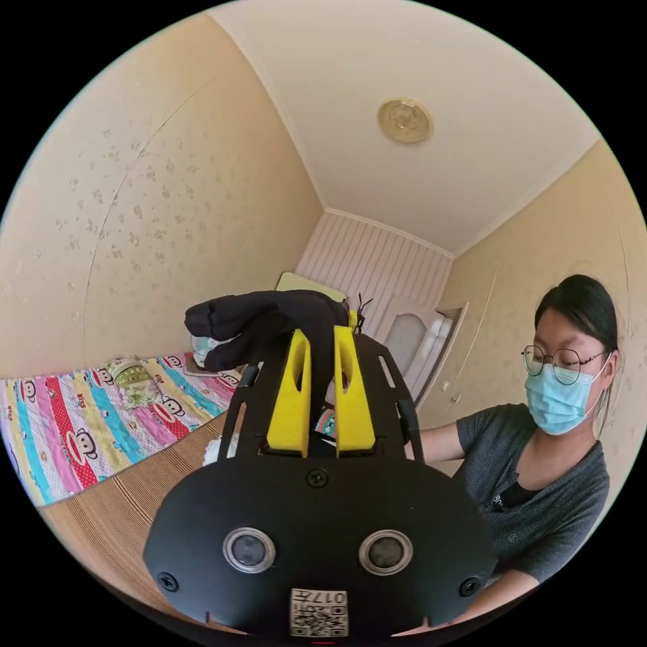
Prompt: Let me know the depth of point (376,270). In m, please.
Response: About 2.518 m.

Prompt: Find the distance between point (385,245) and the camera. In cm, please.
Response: About 251.2 cm.

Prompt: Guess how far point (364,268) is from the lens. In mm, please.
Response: It's about 2539 mm away.

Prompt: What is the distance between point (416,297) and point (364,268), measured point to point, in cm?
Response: About 84.0 cm, straight-line.

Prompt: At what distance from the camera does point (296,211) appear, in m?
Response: Its depth is about 2.062 m.

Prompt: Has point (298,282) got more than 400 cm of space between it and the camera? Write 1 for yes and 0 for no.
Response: 0

